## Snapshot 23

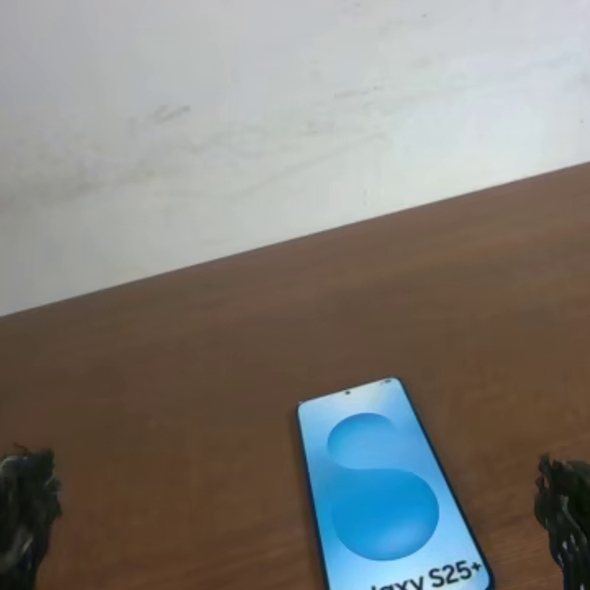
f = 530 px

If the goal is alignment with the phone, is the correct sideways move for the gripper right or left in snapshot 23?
right
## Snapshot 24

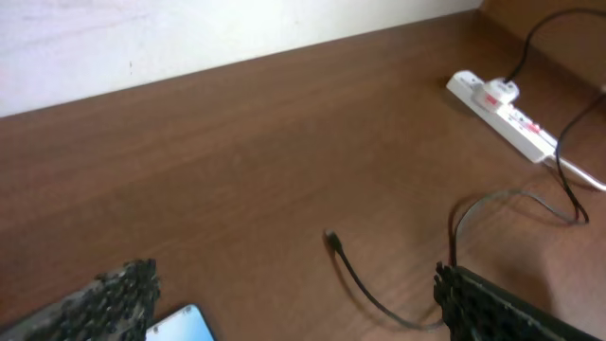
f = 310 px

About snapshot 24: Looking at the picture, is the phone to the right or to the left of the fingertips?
left
